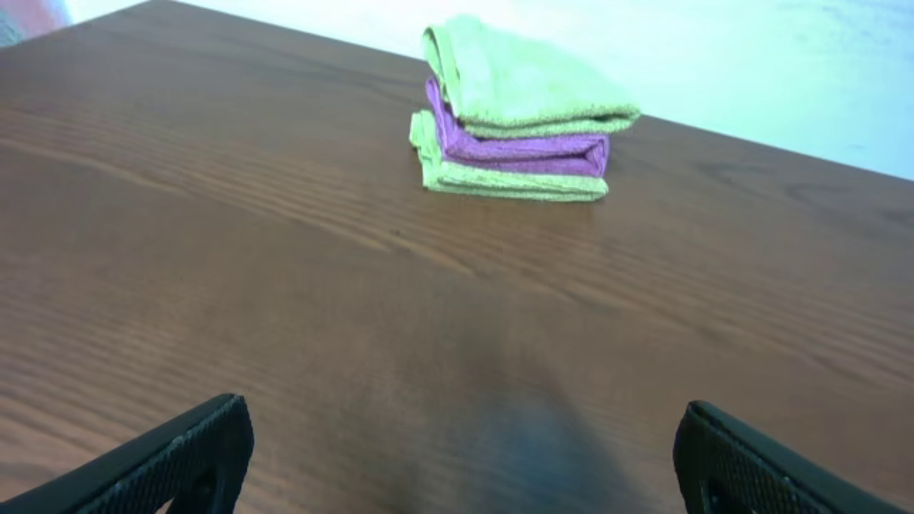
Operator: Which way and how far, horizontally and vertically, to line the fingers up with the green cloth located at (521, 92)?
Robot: That's 1.8 inches to the right and 1.2 inches up.
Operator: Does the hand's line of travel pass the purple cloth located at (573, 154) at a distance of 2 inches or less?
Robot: No
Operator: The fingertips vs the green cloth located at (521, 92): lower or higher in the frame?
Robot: In the frame, the fingertips appear lower than the green cloth located at (521, 92).
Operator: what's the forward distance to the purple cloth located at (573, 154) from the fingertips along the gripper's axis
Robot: 12.0 inches or so.
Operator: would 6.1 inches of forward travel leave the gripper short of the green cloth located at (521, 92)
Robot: Yes
